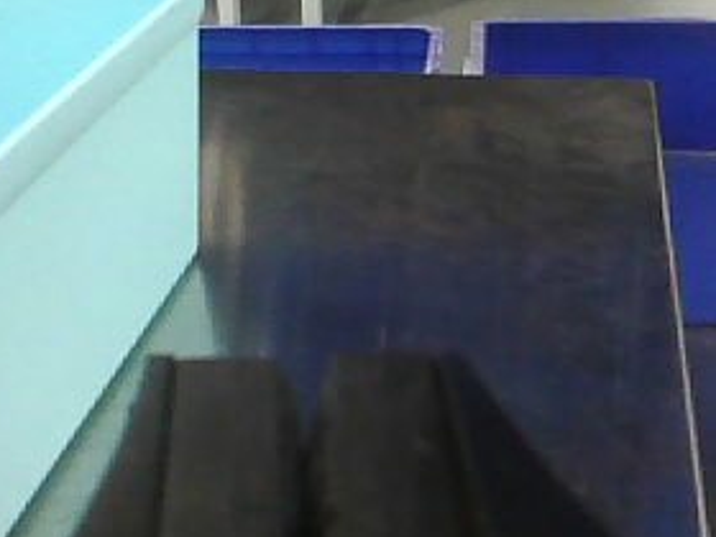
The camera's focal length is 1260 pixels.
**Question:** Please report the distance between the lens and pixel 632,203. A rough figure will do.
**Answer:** 47 cm

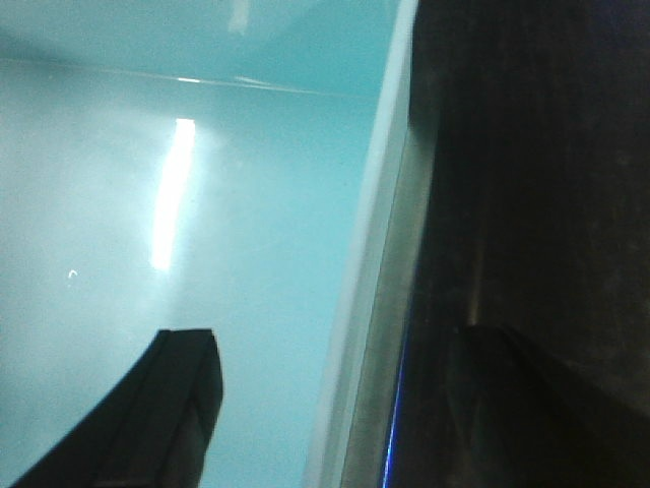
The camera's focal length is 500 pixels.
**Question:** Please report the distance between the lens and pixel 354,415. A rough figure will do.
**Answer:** 21 cm

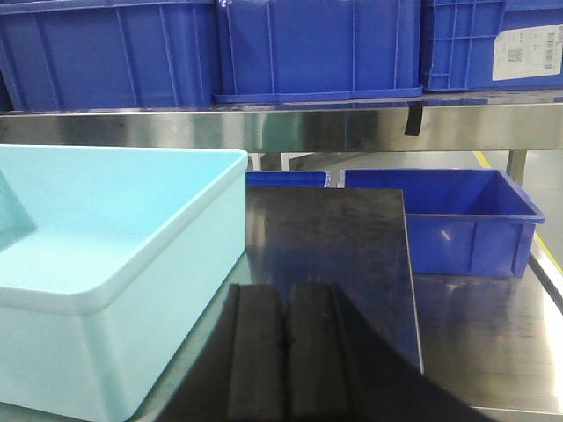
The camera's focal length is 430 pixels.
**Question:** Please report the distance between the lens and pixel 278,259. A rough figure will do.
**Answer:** 42 cm

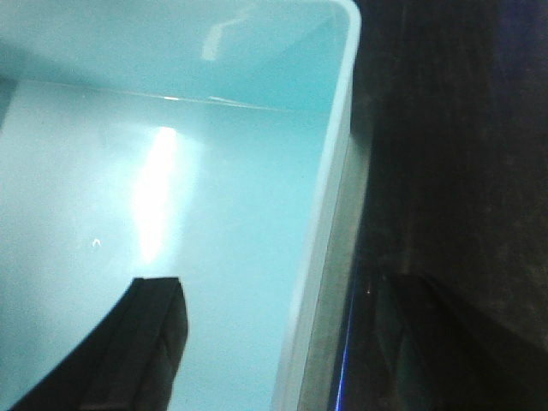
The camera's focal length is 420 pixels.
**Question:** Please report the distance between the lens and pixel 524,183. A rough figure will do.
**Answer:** 23 cm

